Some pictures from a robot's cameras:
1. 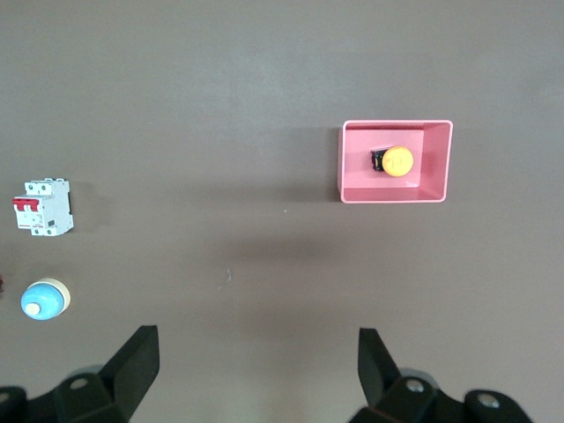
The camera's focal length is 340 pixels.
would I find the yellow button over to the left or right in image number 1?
right
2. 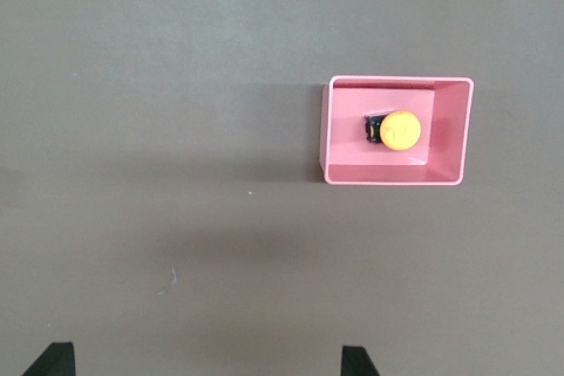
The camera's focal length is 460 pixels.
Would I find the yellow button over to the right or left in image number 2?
right
